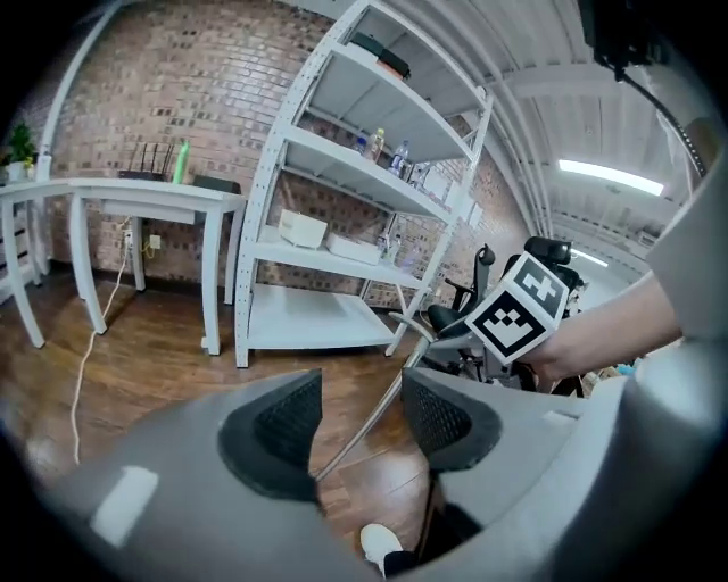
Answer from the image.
Taking depth into account, what's the distance between the point at (x=266, y=271) and the point at (x=447, y=146)? (in mm) ~1432 millimetres
Could you check which is nearer to the camera, the point at (x=329, y=288) or the point at (x=348, y=401)? The point at (x=348, y=401)
Is the point at (x=266, y=271) farther from the camera than the point at (x=447, y=146)? Yes
How much distance separates the camera from the point at (x=375, y=446)? (in mm) ~592 millimetres
Estimate the distance from the camera to the point at (x=405, y=310). (in mm) ~1152 millimetres
Depth of the point at (x=452, y=267) from the viewer? (in mm) ~2158 millimetres
How far does the point at (x=452, y=267) sit from the point at (x=405, y=310)? (in mm) ~1413 millimetres
